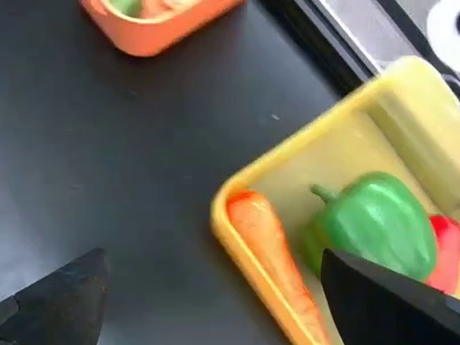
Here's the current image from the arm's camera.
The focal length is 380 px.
Operator: If a tag for the gripper must sit beside it facing the carrot at pixel [273, 259], should it go on the gripper's left or right side?
Robot: Right
Operator: Between the green pepper at pixel [376, 224] and the carrot at pixel [273, 259], which has the smaller pixel column number, counting from the image's left edge: the carrot at pixel [273, 259] or the green pepper at pixel [376, 224]?
Robot: The carrot
